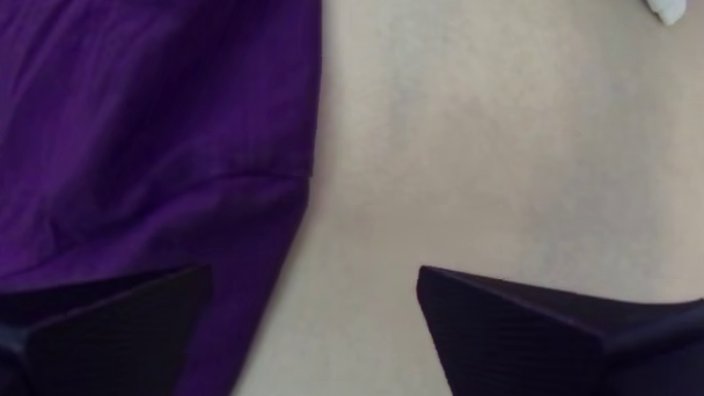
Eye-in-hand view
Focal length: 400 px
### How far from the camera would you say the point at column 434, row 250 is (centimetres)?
15.5cm from the camera.

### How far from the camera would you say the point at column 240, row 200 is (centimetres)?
The depth is 14.2cm.

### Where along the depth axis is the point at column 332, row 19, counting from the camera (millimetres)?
I'd say 151mm.

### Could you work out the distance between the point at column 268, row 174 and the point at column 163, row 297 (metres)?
Around 0.073m.

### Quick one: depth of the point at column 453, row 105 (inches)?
Maybe 6.1in.

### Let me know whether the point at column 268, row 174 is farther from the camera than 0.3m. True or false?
false

